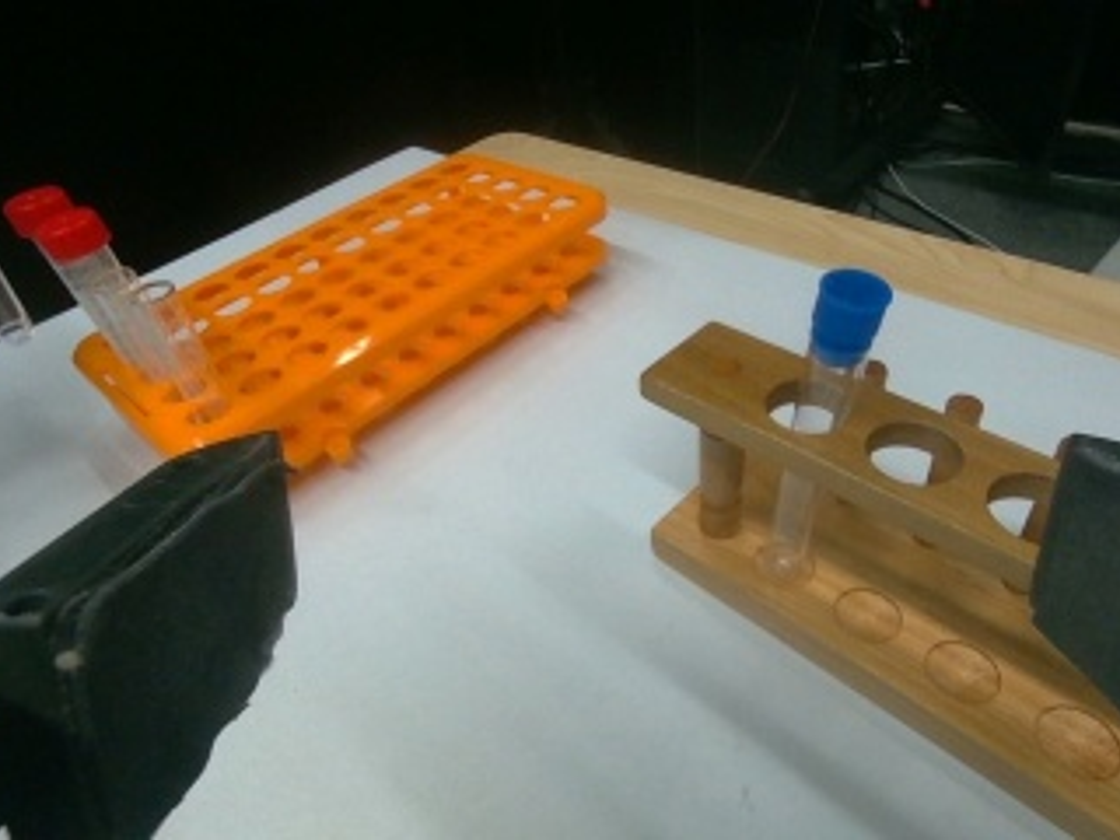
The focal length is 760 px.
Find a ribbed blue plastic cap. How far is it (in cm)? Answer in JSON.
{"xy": [855, 295], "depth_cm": 17.0}
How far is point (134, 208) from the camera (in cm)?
102.8
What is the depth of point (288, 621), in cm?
27.4
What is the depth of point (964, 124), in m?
1.970
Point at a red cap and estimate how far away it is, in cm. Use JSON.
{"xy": [40, 201], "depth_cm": 27.6}
